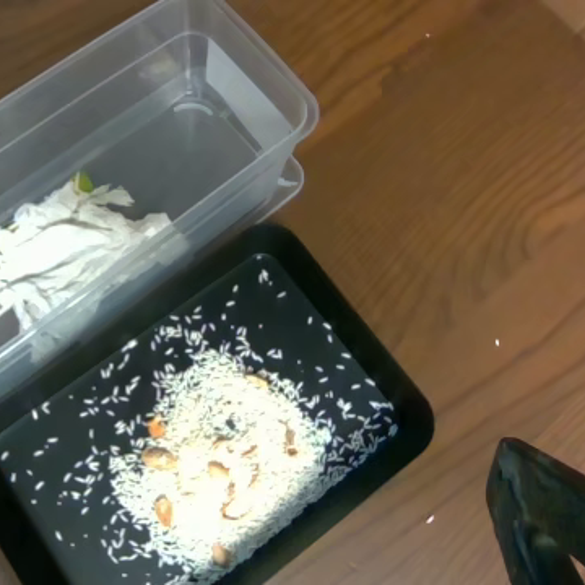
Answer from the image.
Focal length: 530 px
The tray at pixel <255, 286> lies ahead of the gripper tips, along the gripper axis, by 0.291 m.
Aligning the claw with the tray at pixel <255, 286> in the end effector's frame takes 0.024 m right and 0.092 m down.
